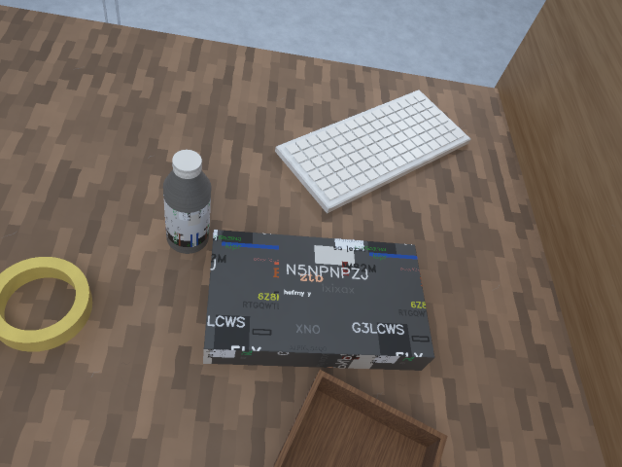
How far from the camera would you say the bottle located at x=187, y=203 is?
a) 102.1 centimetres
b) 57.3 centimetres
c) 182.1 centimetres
b) 57.3 centimetres
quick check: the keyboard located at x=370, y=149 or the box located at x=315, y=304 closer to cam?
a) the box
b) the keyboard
a) the box
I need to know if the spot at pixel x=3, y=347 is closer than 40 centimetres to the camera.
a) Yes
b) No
b) No
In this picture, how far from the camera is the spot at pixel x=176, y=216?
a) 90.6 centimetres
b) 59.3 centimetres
b) 59.3 centimetres
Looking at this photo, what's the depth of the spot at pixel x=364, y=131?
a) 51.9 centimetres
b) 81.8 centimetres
b) 81.8 centimetres
